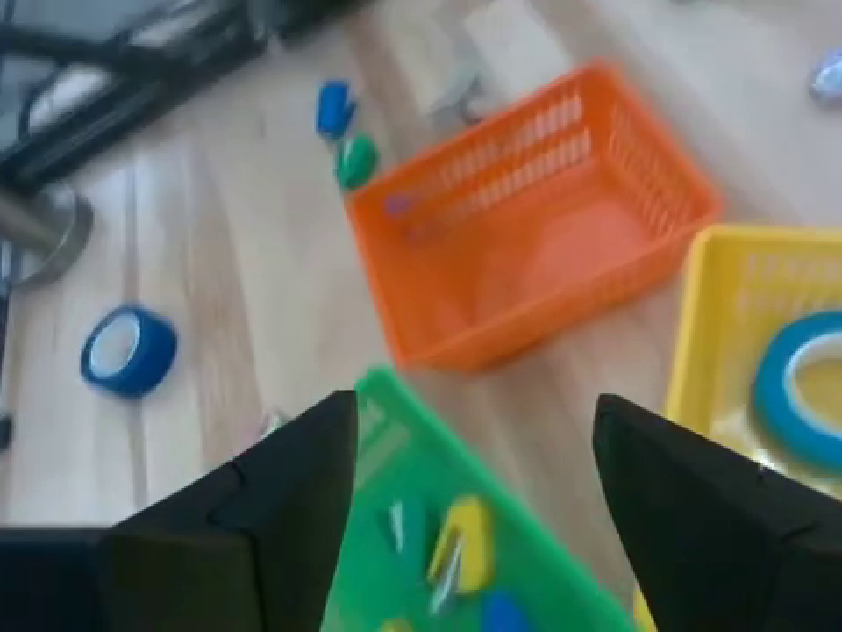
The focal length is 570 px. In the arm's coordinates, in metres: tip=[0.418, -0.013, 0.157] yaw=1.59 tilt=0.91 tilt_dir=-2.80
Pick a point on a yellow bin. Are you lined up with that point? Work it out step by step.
Yellow bin: at (770, 274)
Going straight down, the gripper lands at: (593, 529)
Gap right in the image ≈ 0.087 m
Gap up in the image ≈ 0.089 m
Image right, in the arm's axes = (cos(yaw), sin(yaw)) = (cos(1.59), sin(1.59)) = (-0.019, 1.000)
Image up, in the arm's axes = (-sin(yaw), cos(yaw)) = (-1.000, -0.019)
Move = gap right × image right + gap up × image up = 0.087 × (-0.019, 1.000) + 0.089 × (-1.000, -0.019) = (-0.091, 0.085) m
New position = tip + move = (0.418, -0.013) + (-0.091, 0.085) = (0.327, 0.072) m
Distance to move = √((-0.091)² + 0.085²) = 0.125 m
Lined up (within 0.02 m)? 0.125 ≥ 0.02, so no
